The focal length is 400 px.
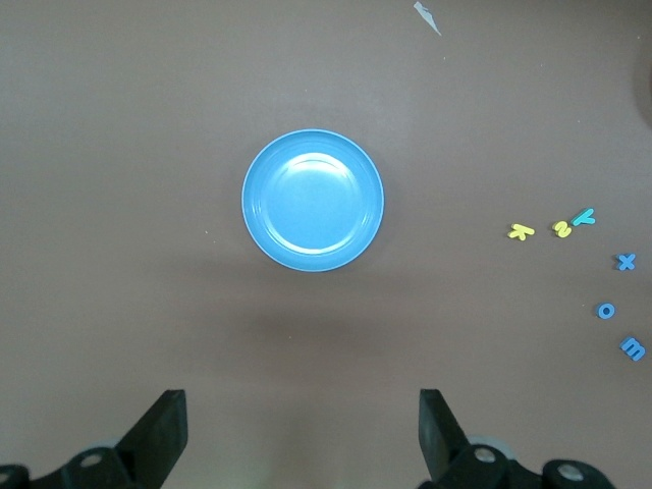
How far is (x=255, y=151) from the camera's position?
1.830 ft

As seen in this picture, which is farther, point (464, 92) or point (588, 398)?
point (588, 398)

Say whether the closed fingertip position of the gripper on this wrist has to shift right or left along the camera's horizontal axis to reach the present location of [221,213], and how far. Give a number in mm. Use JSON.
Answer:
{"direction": "left", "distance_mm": 146}

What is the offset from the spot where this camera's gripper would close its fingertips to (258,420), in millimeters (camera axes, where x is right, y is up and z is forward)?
(-103, -213, 467)

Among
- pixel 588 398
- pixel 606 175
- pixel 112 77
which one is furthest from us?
pixel 588 398

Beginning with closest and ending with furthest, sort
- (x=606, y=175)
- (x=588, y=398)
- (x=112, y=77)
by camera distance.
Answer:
(x=112, y=77) → (x=606, y=175) → (x=588, y=398)

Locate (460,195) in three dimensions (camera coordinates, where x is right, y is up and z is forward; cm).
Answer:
(19.2, 7.9, 57.4)

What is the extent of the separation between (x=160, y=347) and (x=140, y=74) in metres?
0.398

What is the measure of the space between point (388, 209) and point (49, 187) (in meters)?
0.489

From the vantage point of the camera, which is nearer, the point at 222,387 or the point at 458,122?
the point at 458,122

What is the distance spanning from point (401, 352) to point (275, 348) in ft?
0.644

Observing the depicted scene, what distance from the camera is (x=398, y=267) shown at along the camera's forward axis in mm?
591

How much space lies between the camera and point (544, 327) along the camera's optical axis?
2.010 ft

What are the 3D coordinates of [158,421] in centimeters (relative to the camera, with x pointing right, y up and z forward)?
(-5.5, -5.5, 12.5)

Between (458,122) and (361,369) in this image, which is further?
(361,369)

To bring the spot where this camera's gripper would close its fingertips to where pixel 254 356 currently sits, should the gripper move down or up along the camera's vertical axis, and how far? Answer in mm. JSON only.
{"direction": "down", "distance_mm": 104}

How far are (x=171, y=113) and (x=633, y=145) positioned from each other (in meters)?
0.660

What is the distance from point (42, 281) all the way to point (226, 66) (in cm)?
41.8

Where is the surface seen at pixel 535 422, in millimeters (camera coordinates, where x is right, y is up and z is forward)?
(338, -284, 641)

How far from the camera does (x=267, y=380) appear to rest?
61.9 centimetres

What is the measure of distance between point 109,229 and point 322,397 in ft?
1.349

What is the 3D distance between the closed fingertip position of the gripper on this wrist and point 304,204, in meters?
0.421

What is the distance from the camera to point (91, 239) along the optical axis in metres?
0.576

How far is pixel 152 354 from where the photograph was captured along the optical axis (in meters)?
0.609

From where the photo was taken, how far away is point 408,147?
561 mm

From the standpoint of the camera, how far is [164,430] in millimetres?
130

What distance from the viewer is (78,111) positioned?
544 mm
